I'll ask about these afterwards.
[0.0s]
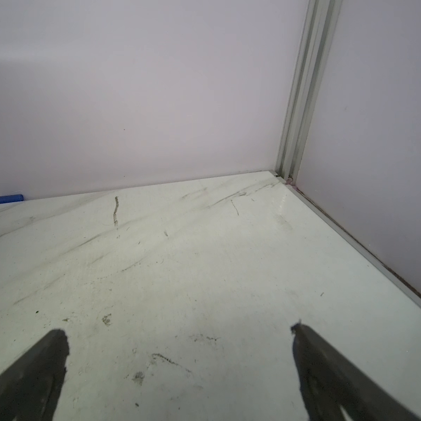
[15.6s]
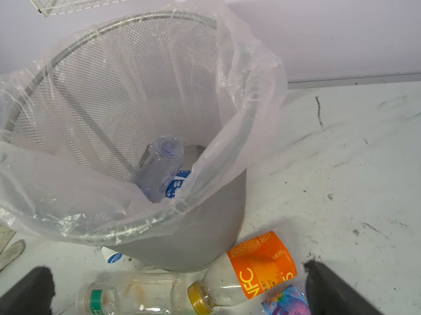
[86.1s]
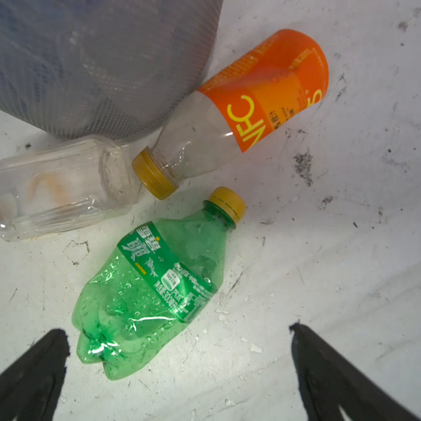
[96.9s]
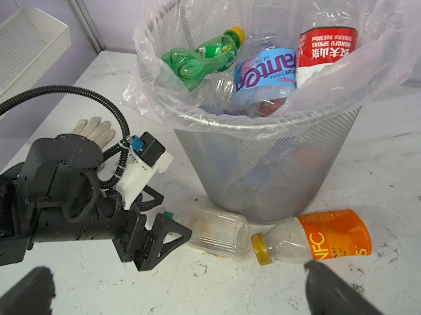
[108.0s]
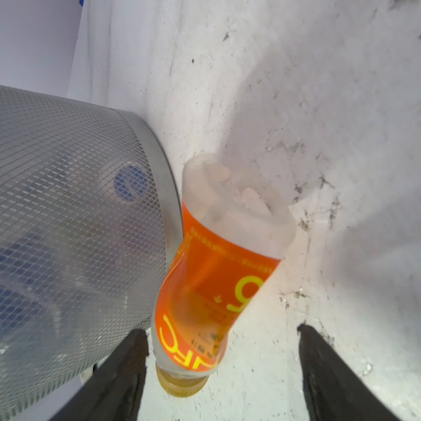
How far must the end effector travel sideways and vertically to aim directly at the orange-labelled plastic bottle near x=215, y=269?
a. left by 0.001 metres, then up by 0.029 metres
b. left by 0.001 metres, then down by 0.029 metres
a

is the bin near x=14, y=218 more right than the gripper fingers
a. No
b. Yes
a

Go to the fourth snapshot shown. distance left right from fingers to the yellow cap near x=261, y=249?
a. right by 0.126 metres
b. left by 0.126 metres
a

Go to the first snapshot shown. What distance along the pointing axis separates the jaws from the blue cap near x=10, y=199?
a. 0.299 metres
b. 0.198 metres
a

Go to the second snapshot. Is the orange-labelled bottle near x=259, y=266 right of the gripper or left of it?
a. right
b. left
a

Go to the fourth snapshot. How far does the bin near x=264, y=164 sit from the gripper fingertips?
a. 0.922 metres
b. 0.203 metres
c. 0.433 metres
b

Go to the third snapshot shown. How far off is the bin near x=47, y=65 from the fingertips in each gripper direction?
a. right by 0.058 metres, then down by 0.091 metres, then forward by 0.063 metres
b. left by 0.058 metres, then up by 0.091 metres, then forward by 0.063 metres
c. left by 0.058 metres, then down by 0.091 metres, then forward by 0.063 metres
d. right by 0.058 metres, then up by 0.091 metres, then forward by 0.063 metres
b

